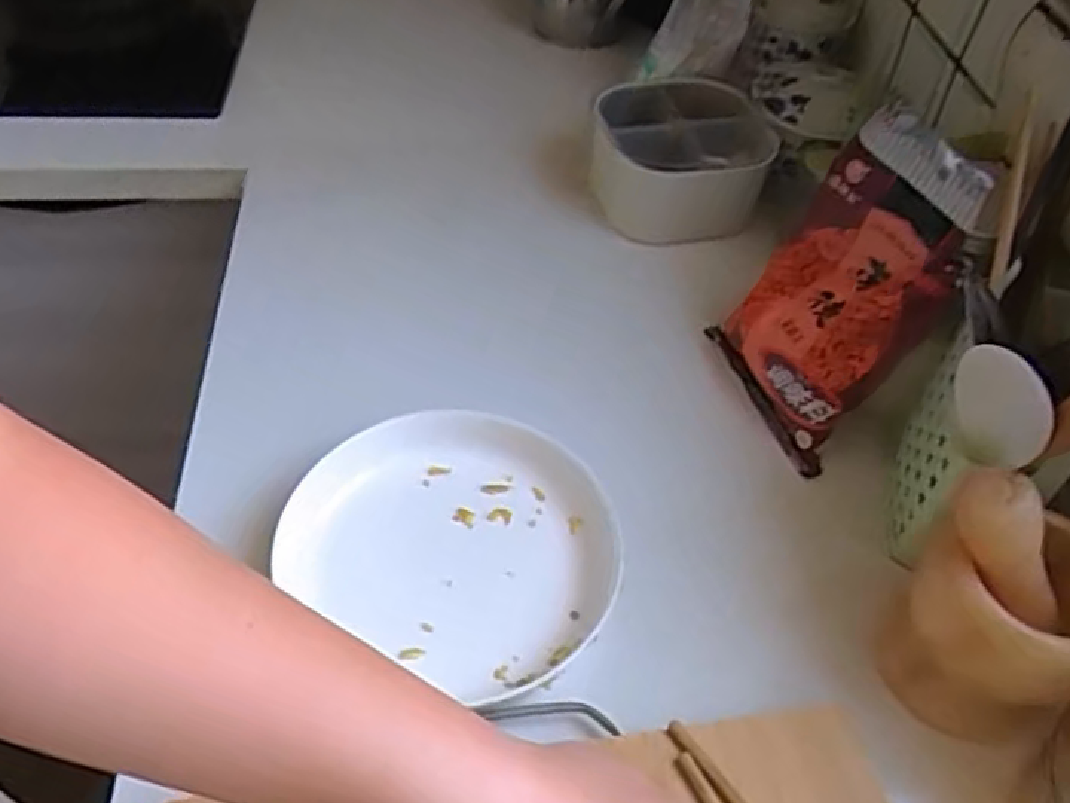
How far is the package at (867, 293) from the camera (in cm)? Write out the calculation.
Edges: (958, 152), (759, 415)
Real span ≈ 22.1 cm
Apparent span = sqrt((958 - 759)^2 + (415 - 152)^2) = 330 px
Focal length ≈ 890 px
Distance = focal length * real span / apparent span = 890 * 22.1 / 330 = 59.6 cm
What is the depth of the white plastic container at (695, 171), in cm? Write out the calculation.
Edges: (590, 154), (777, 154)
Real span ≈ 16.4 cm
Apparent span = 777 - 590 = 187 px
Distance = focal length * real span / apparent span = 890 * 16.4 / 187 = 78.1 cm
